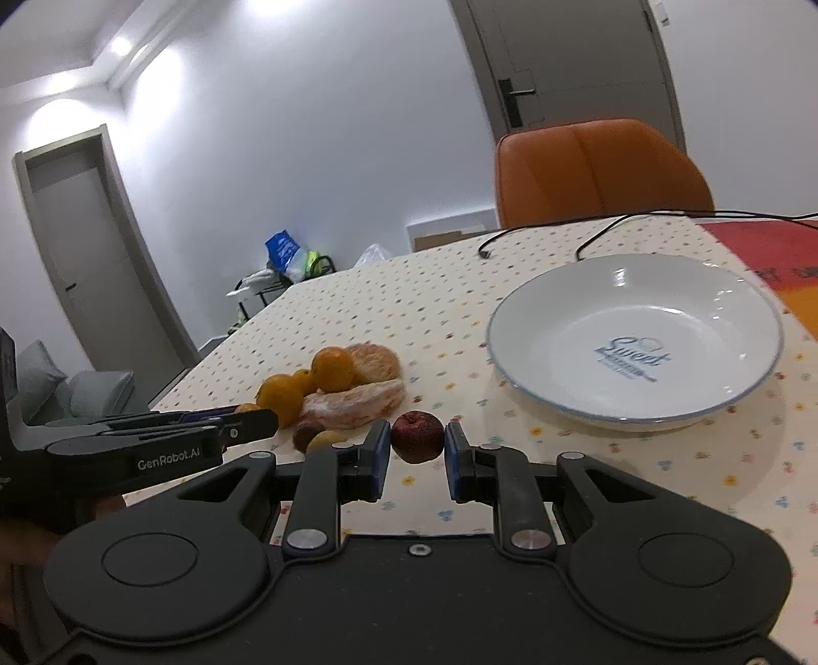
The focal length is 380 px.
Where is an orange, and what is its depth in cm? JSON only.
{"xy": [333, 370], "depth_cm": 30.7}
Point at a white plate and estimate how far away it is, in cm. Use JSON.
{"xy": [632, 340], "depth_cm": 25.3}
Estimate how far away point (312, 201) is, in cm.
191.8
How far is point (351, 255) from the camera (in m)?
2.031
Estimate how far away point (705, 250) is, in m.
0.344
